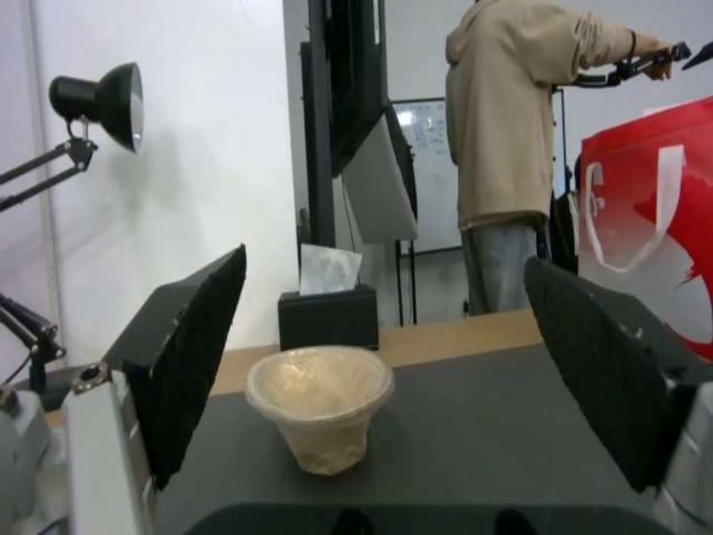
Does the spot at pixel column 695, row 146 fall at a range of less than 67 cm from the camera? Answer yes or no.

yes

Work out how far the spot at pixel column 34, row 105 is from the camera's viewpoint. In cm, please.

76

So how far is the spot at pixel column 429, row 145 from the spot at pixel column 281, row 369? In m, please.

2.73

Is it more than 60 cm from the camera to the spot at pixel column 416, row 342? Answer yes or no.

yes

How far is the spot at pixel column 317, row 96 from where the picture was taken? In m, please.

1.02

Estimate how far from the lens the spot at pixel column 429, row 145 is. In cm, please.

296

